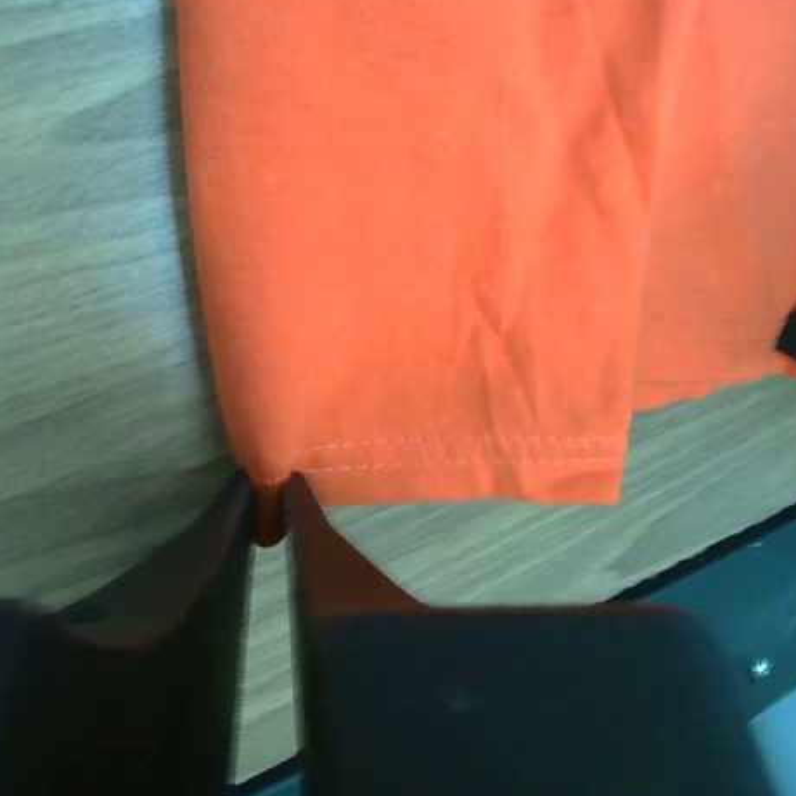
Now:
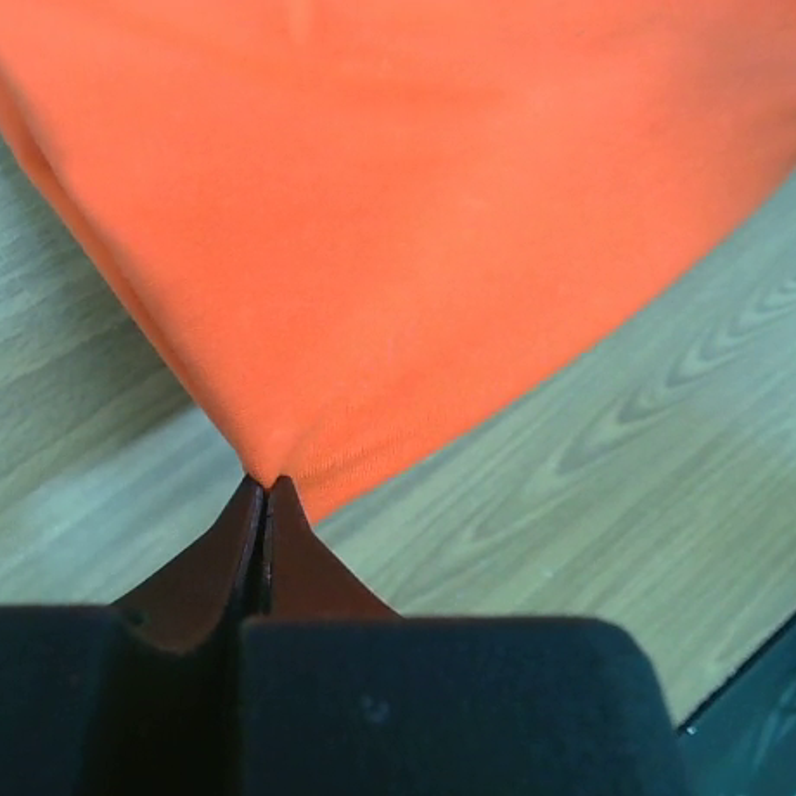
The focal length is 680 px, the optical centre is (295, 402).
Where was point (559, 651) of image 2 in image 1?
on the gripper
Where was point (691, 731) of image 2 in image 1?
[759, 544]
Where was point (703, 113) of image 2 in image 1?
out of view
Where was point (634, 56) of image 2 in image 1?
out of view
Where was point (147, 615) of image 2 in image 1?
on the gripper
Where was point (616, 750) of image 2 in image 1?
on the gripper
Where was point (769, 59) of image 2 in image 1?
out of view
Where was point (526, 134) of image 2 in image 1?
out of view
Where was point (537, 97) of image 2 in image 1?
out of view
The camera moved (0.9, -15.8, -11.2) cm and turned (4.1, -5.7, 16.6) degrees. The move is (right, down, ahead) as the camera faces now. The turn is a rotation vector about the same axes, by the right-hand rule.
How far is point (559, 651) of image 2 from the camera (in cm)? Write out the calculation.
In image 1: it moves with the camera, so can't triangulate
Depth by eye ~ 3.2 cm
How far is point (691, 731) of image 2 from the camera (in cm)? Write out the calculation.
In image 1: (759, 544)
Lens distortion: small
With the camera's turn undone = (759, 544) rotated by (-4.1, 5.7, -16.6) degrees = (902, 446)
Disparity in y = 446 - 731 = -285 px
Pixels from centre = 446 - 402 = 44 px
Depth = (focal length * move down - pixels from centre * move ahead) / disparity = (680 * (-15.8) - 44 * (-11.2)) / (-285) = (-10744 - (-492.8)) / (-285) = -10251.2 / (-285) = 36.0 cm
